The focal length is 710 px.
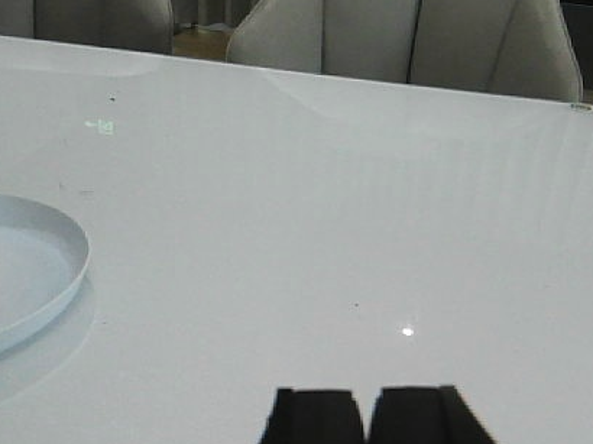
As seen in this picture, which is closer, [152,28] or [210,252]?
[210,252]

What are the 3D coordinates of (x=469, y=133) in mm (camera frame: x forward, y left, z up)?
(739, -181, 93)

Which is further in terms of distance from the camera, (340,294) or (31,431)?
(340,294)

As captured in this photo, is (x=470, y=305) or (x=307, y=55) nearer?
(x=470, y=305)

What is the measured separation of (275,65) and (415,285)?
57.9cm

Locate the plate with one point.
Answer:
[35,268]

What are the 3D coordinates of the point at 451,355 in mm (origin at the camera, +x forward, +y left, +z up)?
(406, -90, -77)

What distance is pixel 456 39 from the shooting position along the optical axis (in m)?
0.973

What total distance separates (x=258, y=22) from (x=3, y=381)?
693 millimetres

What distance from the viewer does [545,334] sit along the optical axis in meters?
0.429

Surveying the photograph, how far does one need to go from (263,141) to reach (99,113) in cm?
16.8

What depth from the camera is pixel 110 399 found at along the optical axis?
0.365 metres

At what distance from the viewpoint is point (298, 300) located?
1.480ft

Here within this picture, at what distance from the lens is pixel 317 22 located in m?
1.003

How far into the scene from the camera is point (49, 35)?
1199mm

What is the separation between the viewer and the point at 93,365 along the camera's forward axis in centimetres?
38.9

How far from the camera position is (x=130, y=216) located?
0.539 m
